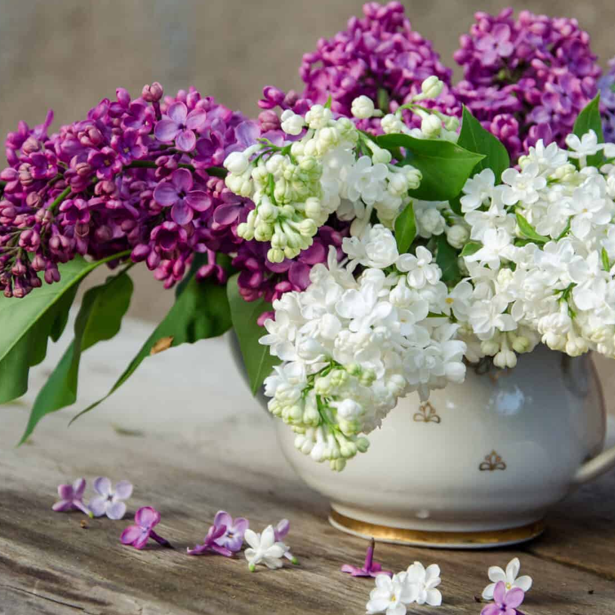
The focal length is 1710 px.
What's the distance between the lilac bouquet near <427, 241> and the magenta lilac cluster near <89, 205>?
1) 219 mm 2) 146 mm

2) 146 mm

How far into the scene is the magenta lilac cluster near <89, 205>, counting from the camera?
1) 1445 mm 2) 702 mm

2) 702 mm

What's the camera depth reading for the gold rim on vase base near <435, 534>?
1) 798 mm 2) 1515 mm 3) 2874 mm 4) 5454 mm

1) 798 mm

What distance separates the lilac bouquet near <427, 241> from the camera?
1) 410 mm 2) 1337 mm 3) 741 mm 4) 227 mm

3) 741 mm

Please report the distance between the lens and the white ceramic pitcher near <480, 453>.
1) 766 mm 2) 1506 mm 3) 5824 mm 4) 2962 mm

1) 766 mm

